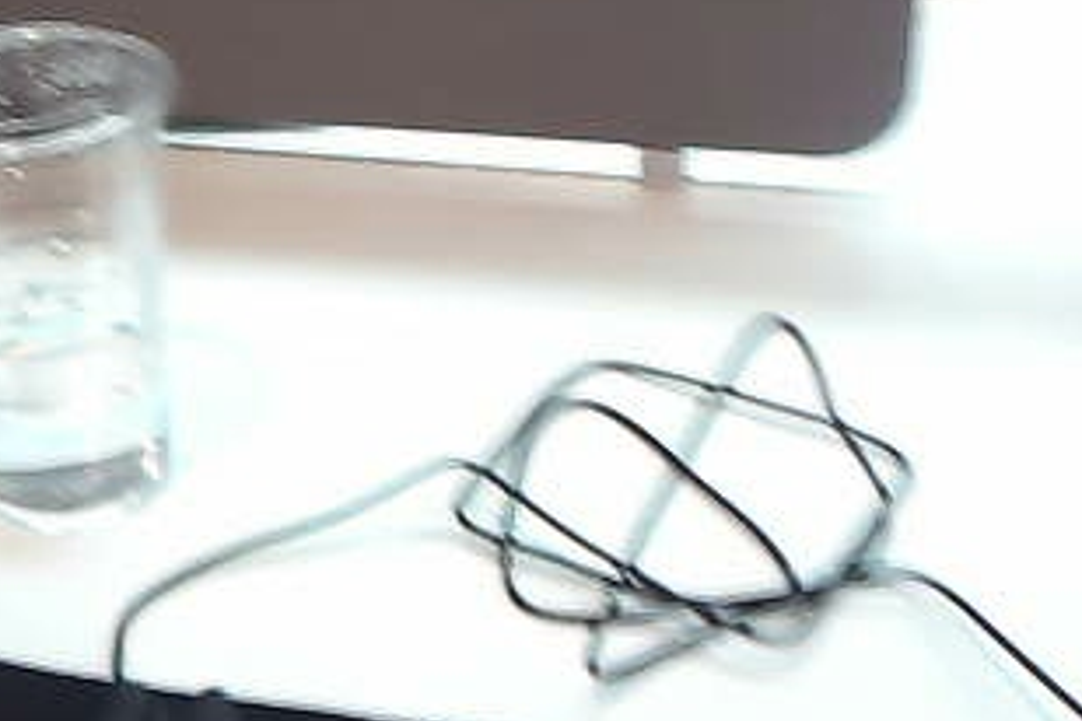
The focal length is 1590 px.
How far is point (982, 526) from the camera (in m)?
0.497
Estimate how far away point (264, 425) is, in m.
0.567
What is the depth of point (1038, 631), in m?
0.455
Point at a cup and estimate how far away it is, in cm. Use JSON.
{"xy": [15, 134], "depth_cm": 46.0}
